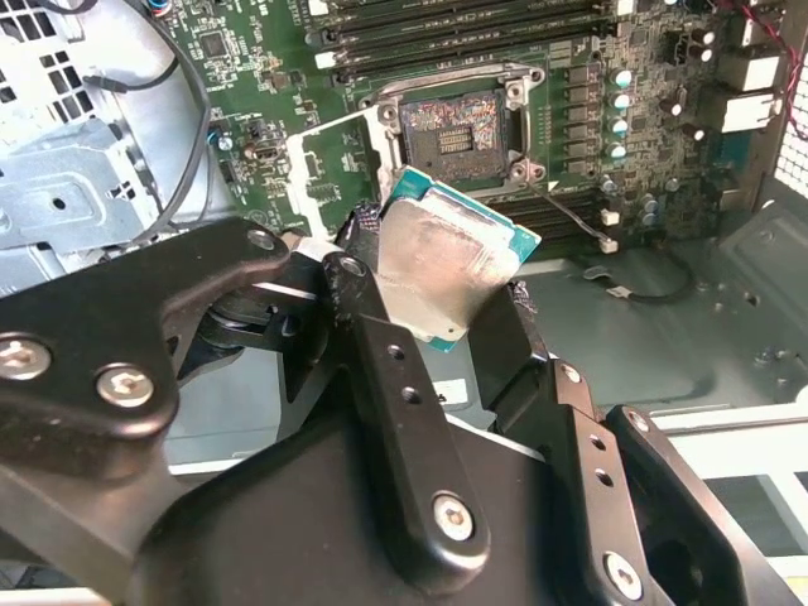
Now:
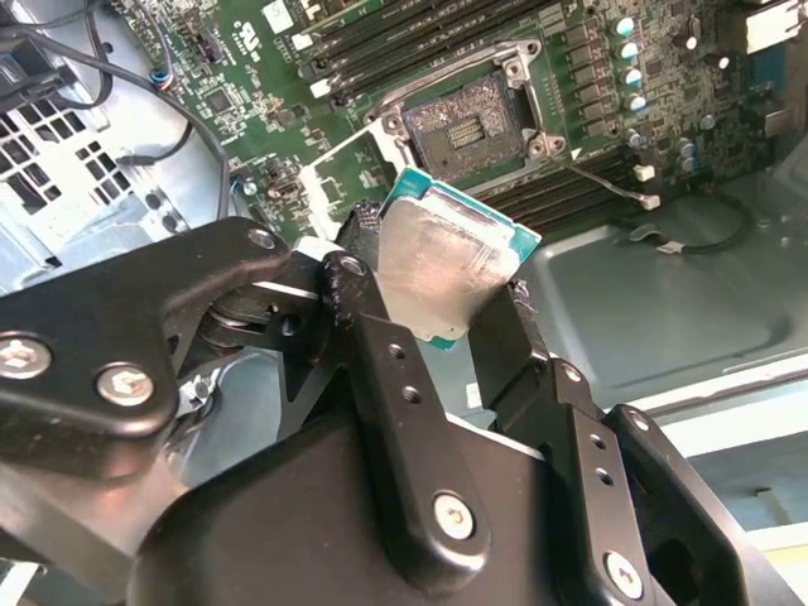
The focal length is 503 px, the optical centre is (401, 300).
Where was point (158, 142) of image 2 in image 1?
[134, 70]
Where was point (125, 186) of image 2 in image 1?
[87, 108]
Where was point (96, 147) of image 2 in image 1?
[64, 57]
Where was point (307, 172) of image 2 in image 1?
[294, 143]
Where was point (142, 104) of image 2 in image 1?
[126, 25]
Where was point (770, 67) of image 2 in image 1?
[735, 149]
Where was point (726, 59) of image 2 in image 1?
[701, 132]
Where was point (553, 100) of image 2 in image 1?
[543, 130]
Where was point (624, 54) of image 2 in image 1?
[616, 104]
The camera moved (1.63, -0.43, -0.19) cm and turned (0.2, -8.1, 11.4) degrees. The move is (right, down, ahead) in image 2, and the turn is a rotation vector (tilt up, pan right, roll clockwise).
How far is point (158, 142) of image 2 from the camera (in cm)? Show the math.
Same point in image 1: (134, 70)
Lens distortion: small
Corrected for the turn = (134, 70) rotated by (-0.2, 8.1, -11.4) degrees = (183, 134)
Shift in x = 183 - 158 = 25 px
Pixels from centre = 183 - 401 = -218 px
Depth = (focal length × move right - pixels from centre × move ahead) / shift = (503 × 1.63 - (-218) × (-0.19)) / 25 = (819.89 - 41.42) / 25 = 778.47 / 25 = 31.1 cm
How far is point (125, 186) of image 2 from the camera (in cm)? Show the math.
Same point in image 1: (87, 108)
Lens distortion: small
Corrected for the turn = (87, 108) rotated by (-0.2, 8.1, -11.4) degrees = (150, 179)
Shift in x = 150 - 125 = 25 px
Pixels from centre = 150 - 401 = -251 px
Depth = (focal length × move right - pixels from centre × move ahead) / shift = (503 × 1.63 - (-251) × (-0.19)) / 25 = (819.89 - 47.69) / 25 = 772.2 / 25 = 30.9 cm
